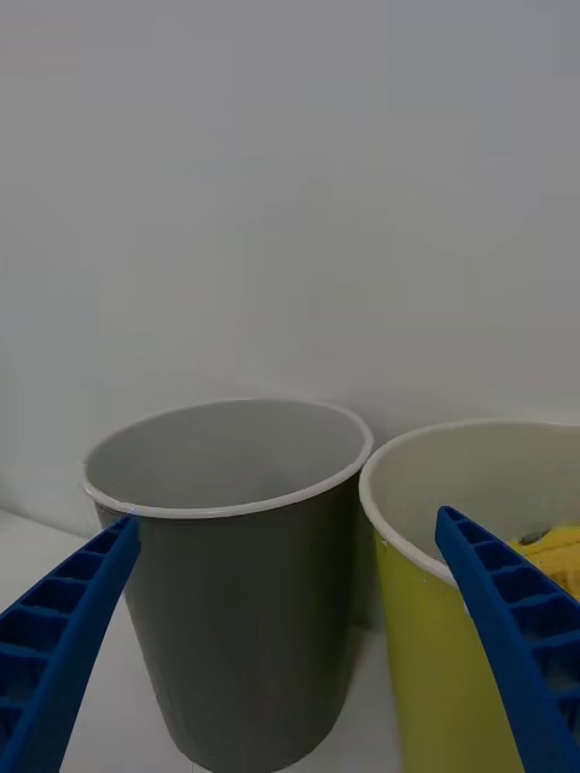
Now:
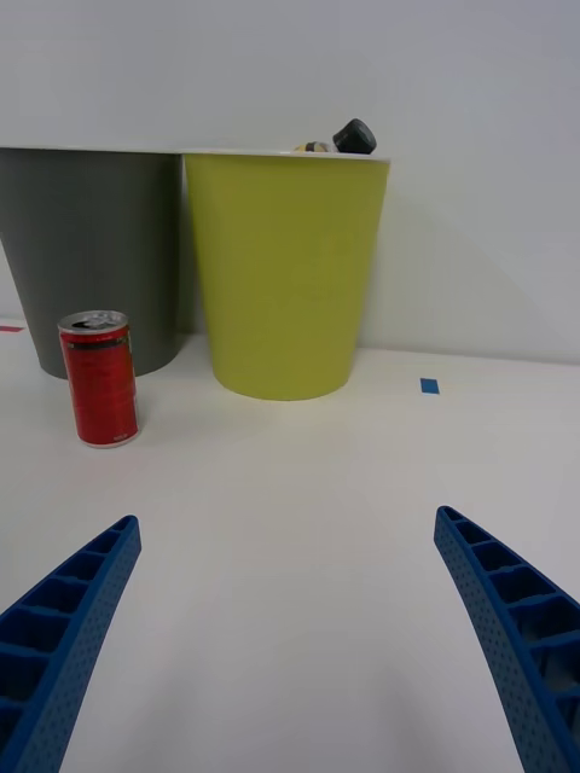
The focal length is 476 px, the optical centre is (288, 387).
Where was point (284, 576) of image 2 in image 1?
out of view
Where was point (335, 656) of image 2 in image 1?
out of view
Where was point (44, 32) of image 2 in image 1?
[202, 272]
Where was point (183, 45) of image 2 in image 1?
[369, 277]
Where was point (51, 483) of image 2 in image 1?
out of view
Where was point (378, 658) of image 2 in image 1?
out of view
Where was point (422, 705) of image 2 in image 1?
out of view
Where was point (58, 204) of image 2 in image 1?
[176, 575]
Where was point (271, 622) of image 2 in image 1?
out of view
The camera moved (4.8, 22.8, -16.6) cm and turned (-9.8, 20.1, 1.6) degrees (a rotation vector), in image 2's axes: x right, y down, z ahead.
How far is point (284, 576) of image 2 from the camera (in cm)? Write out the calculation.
Same point in image 1: out of view, so can't triangulate
Depth by eye ≈ 28.6 cm
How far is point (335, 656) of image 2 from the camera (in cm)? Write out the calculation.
Same point in image 1: out of view, so can't triangulate
Depth by eye ≈ 24.1 cm
